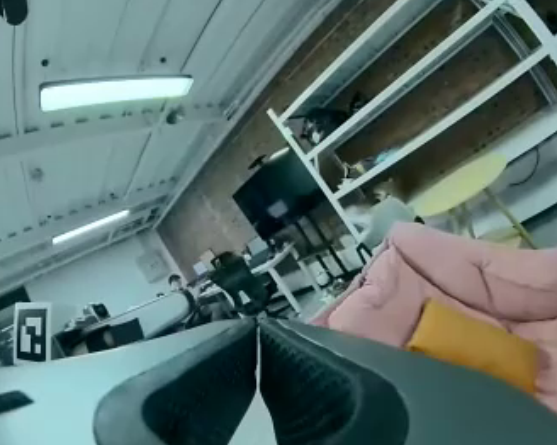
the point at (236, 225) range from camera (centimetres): 413.8
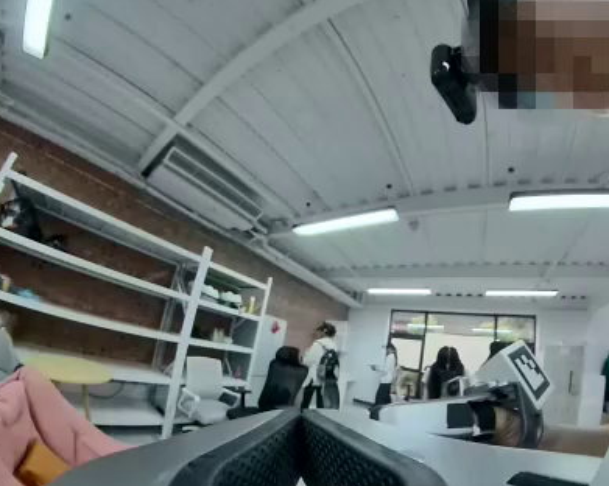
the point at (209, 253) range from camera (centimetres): 243.5
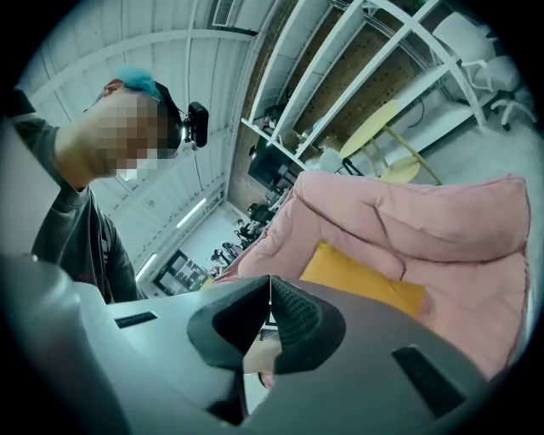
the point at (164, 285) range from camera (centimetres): 397.4
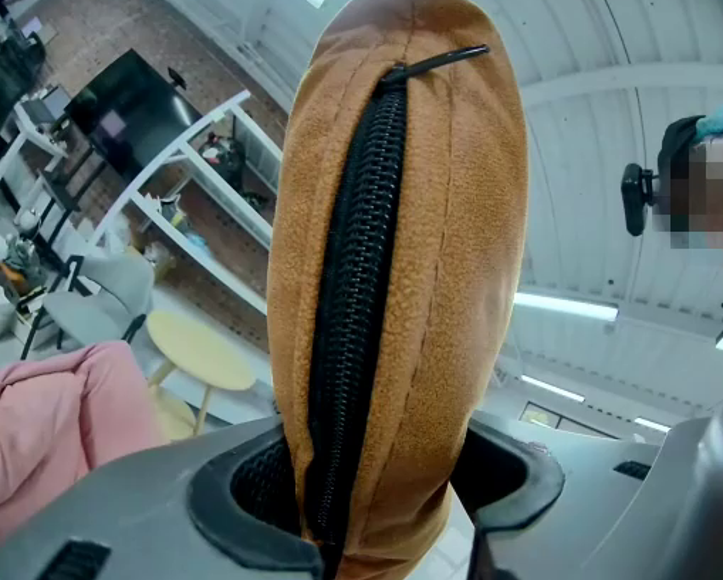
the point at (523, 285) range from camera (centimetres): 221.1
